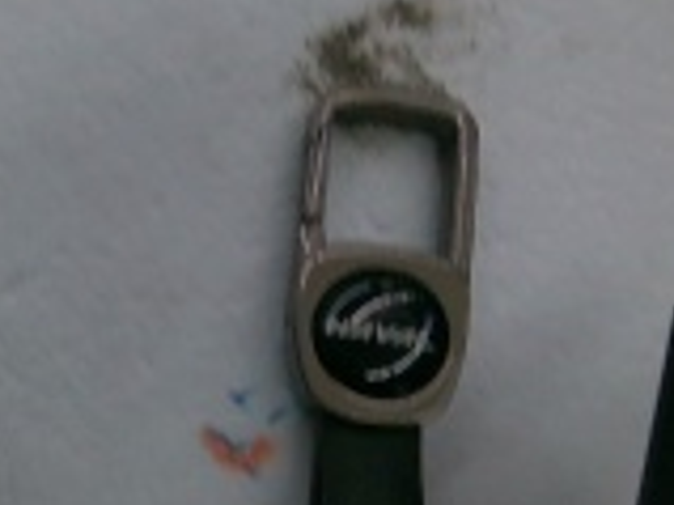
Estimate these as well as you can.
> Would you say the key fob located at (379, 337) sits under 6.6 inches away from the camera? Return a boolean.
True
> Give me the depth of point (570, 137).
Approximately 5.3 inches
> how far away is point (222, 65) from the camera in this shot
Approximately 5.0 inches
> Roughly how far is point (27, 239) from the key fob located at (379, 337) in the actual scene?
Approximately 1.8 inches
